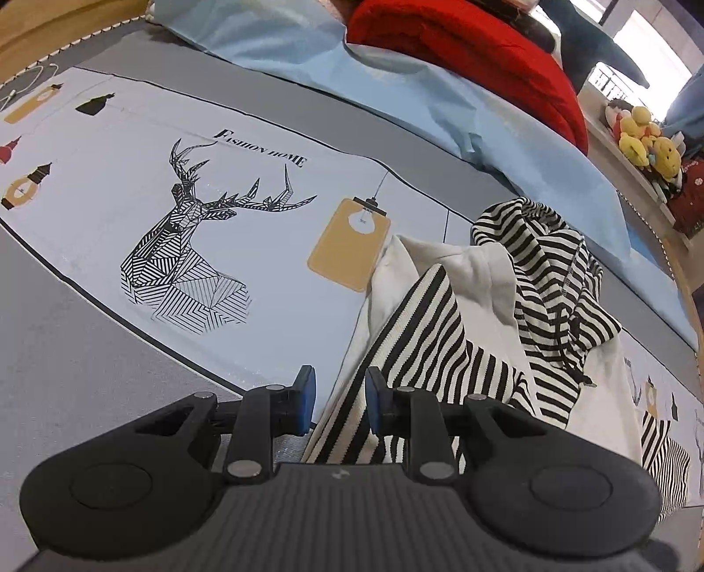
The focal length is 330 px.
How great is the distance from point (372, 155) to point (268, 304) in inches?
10.87

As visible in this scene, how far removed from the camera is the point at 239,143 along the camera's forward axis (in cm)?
35.8

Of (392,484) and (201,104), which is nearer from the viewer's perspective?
(392,484)

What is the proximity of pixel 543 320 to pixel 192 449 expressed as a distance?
0.355m

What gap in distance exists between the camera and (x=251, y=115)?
39.9 centimetres

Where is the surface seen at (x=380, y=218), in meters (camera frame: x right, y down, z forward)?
(0.043, -0.087, 0.360)

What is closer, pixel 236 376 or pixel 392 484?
pixel 392 484

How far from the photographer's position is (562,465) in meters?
0.052

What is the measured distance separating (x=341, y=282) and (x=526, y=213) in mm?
273

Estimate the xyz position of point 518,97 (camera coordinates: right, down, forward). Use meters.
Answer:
(0.328, -0.369, 0.463)

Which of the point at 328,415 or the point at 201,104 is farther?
the point at 201,104

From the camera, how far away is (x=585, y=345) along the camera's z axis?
0.333m

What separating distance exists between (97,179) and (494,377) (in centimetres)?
46.2

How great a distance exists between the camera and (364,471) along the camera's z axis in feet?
0.198

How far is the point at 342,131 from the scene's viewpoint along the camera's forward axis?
43.6 centimetres

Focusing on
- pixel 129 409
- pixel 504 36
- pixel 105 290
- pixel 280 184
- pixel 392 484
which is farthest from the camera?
pixel 504 36

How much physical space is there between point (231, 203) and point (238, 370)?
170 millimetres

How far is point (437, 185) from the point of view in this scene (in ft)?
1.432

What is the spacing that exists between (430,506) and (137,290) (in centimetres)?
26.5

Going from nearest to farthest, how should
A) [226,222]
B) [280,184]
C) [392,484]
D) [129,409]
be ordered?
[392,484], [129,409], [226,222], [280,184]

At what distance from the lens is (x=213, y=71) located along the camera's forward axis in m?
0.447

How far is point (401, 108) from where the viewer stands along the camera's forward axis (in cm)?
50.4

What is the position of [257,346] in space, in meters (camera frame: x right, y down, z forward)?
(-0.066, 0.040, 0.245)
